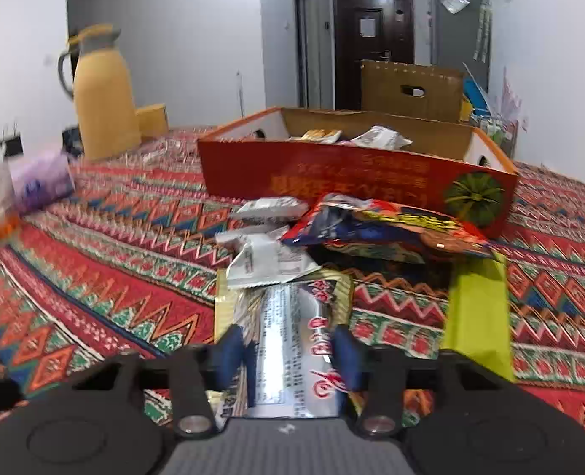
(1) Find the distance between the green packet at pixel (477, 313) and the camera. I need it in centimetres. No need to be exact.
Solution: It's 15 centimetres away.
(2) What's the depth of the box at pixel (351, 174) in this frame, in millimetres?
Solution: I'd estimate 277 millimetres.
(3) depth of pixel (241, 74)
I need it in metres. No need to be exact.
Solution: I'd estimate 2.56 metres.
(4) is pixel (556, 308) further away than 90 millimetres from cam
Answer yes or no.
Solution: Yes
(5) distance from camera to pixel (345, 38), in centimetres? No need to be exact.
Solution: 389 centimetres, roughly.
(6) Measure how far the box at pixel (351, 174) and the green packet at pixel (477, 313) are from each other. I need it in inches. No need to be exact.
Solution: Looks like 7 inches.
